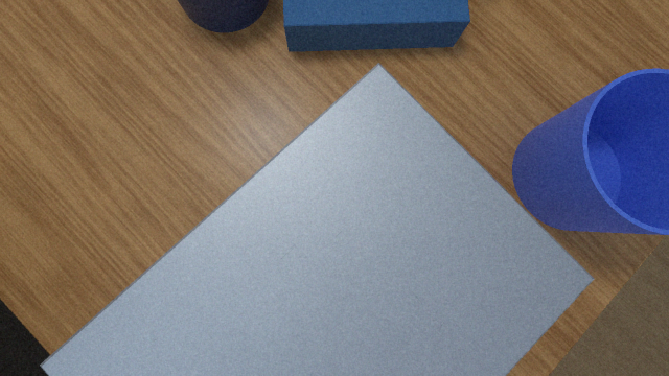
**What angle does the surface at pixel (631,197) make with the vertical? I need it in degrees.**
3

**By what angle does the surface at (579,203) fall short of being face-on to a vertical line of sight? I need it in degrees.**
87

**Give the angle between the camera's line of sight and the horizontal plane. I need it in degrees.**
82

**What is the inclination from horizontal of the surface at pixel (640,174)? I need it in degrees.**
87

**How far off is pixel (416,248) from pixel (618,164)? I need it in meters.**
0.323

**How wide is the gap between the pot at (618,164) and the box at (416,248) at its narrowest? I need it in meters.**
0.102

